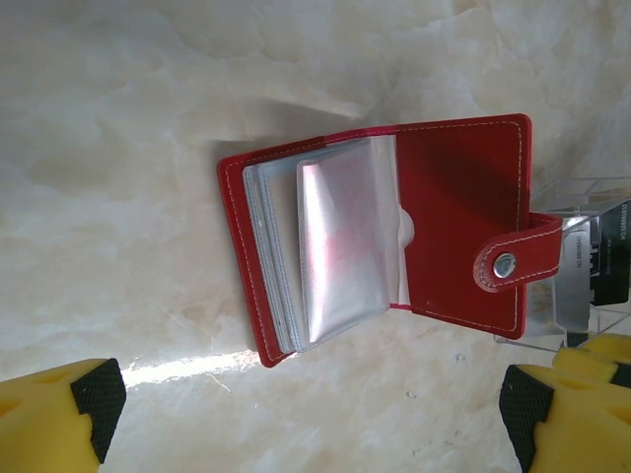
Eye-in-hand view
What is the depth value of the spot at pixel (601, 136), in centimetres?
33.0 cm
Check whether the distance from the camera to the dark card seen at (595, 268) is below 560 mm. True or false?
true
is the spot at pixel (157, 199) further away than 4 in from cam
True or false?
true
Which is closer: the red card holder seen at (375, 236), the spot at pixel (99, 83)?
the spot at pixel (99, 83)
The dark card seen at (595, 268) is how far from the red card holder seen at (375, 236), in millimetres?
194 mm
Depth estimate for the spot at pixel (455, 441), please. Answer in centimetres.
31.1 cm
